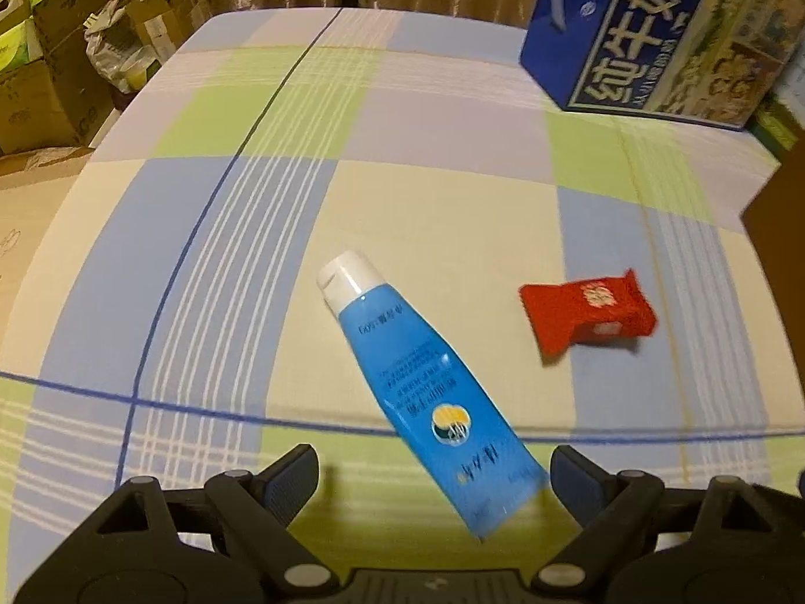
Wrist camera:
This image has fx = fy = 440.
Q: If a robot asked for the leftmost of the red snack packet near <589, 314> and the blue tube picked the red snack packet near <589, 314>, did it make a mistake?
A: Yes
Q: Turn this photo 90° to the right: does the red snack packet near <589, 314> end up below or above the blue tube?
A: Below
